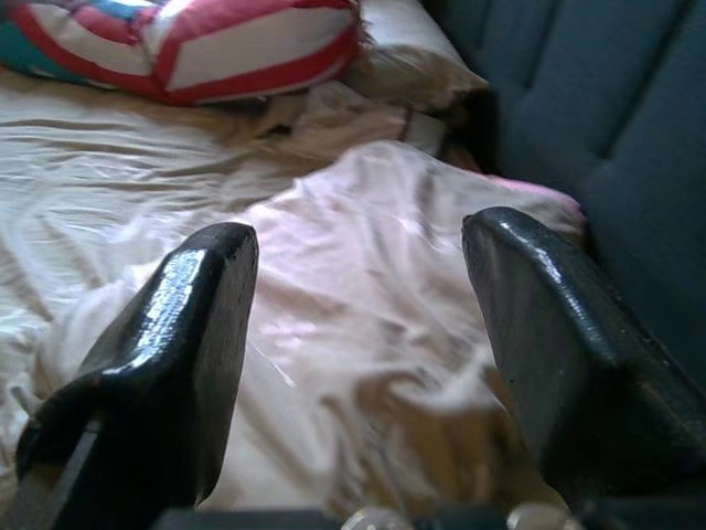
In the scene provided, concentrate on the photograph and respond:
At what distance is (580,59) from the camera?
0.618m

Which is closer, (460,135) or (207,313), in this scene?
(207,313)

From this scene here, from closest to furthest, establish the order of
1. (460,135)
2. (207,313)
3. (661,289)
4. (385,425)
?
1. (207,313)
2. (385,425)
3. (661,289)
4. (460,135)

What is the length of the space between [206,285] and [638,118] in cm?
60.5

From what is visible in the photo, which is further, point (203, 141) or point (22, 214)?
point (203, 141)

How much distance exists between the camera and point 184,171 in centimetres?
76.6

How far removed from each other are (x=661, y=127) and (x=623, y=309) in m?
0.547

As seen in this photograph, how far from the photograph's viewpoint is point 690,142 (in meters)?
0.452

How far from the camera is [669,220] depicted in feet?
1.557

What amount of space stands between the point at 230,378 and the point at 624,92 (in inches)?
24.80

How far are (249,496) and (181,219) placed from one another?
488 millimetres

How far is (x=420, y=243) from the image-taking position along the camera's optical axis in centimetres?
46.5

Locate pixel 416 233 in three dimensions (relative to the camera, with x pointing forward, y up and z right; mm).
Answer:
(480, 29, 73)

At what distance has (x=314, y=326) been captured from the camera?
14.57 inches

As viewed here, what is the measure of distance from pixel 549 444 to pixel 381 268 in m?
0.363

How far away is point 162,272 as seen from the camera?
0.071m

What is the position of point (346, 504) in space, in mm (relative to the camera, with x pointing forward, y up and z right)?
(256, -142, -1)

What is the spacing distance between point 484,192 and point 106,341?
22.34 inches

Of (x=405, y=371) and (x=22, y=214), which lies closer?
(x=405, y=371)

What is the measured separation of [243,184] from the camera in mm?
760

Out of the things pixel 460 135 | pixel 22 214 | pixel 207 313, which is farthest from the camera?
pixel 460 135

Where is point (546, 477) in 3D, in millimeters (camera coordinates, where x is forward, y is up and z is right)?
(71, -35, 32)

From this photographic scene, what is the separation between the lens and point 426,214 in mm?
520
